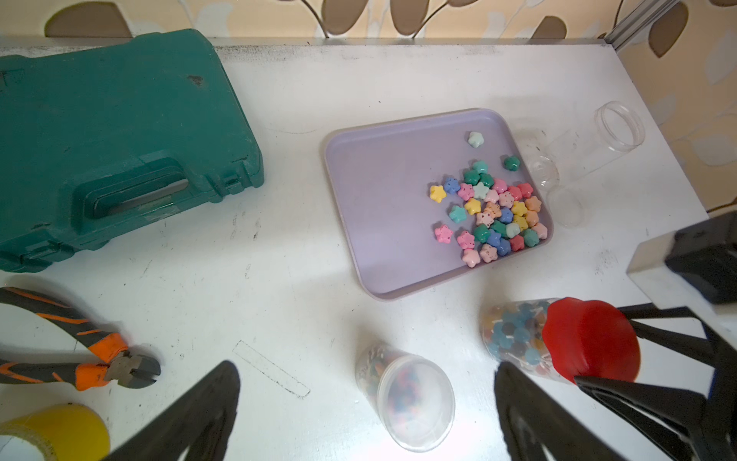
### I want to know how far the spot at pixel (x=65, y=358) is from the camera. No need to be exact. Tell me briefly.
Depth: 24 centimetres.

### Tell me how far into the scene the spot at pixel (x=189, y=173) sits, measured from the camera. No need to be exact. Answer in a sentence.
It's roughly 26 centimetres from the lens.

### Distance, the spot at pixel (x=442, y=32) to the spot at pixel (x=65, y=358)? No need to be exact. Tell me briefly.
66 centimetres or so.

